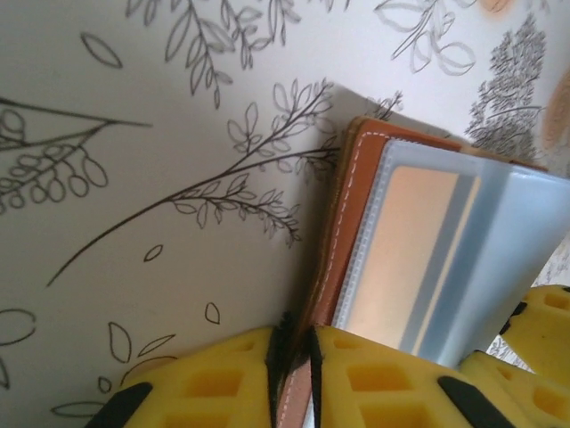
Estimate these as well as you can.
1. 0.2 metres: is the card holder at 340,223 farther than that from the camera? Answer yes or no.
no
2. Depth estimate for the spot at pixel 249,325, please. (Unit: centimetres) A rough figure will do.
9 centimetres
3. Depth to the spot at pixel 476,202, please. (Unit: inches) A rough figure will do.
5 inches
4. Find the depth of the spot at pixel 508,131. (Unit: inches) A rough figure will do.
6 inches
